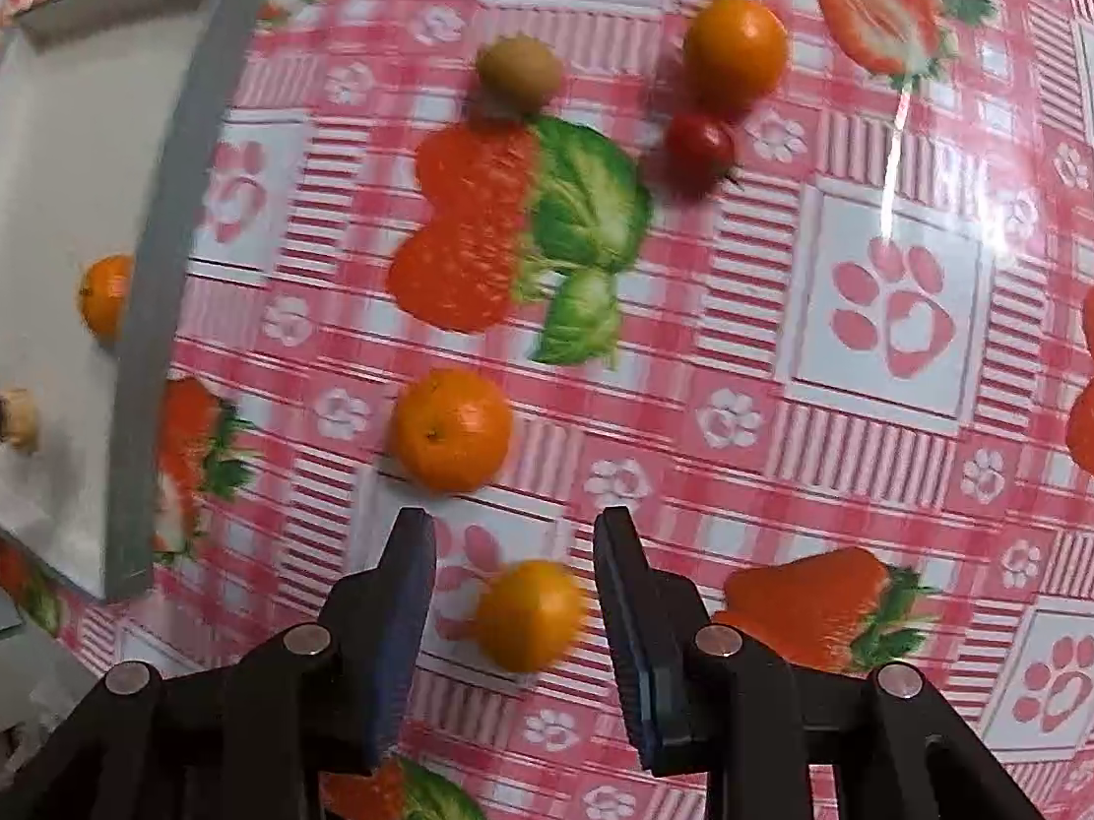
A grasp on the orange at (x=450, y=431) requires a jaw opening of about four centimetres.
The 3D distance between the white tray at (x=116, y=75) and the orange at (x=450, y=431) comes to twenty-nine centimetres.
